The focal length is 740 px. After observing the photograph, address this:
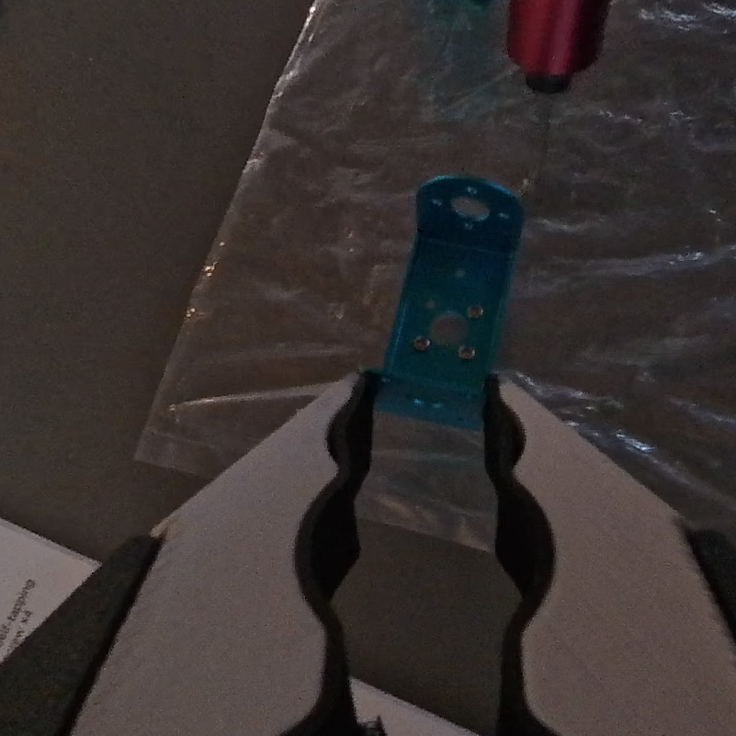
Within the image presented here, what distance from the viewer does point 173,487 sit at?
18.7 centimetres

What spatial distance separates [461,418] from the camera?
0.500 feet

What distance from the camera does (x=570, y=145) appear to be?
0.198m

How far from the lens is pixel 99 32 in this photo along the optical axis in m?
0.244

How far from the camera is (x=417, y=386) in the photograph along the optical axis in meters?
0.147

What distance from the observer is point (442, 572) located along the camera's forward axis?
6.54 inches

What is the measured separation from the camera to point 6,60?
0.810 ft
